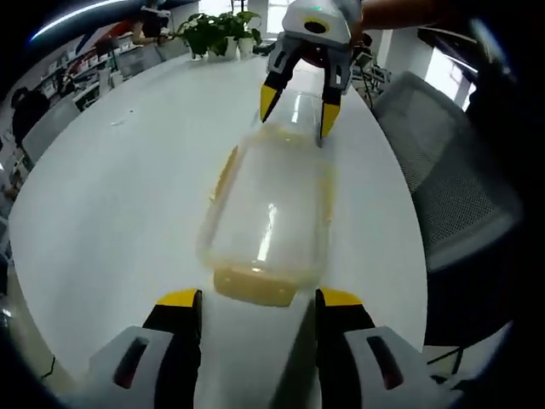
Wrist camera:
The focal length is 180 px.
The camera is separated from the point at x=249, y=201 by 18 centimeters.
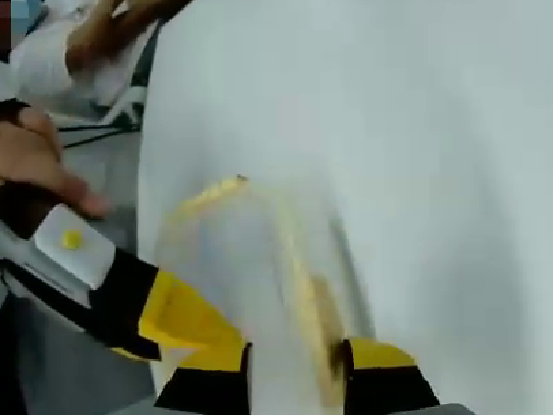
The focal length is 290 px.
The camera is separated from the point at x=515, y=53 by 14 centimeters.
